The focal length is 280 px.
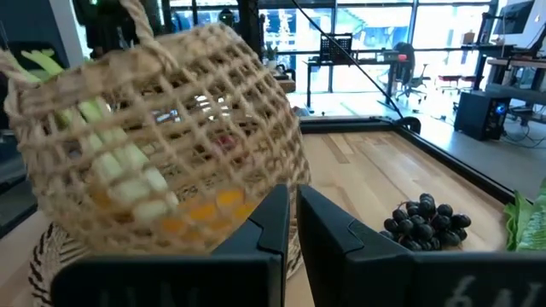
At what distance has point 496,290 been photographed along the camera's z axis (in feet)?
0.123

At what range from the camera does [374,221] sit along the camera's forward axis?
1.213 ft

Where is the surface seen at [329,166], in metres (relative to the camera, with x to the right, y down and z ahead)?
(0.111, 0.024, 0.543)

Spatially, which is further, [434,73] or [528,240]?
[434,73]

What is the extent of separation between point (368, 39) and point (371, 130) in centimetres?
338.8

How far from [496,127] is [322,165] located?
359.4 centimetres

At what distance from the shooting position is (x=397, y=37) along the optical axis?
3.637 m

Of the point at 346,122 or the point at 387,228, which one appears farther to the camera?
the point at 346,122

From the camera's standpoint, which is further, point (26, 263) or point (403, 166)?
point (403, 166)

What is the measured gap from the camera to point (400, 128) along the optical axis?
72.8cm

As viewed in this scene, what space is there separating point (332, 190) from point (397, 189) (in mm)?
107

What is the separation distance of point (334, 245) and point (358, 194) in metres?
0.396

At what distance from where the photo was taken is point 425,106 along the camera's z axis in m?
3.768

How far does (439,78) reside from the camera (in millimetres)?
3638

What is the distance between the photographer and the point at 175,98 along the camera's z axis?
172mm

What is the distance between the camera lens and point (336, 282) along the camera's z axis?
0.211 feet

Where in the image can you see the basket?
(153, 128)

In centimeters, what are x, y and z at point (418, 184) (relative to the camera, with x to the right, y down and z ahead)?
(24.4, 5.1, 46.4)
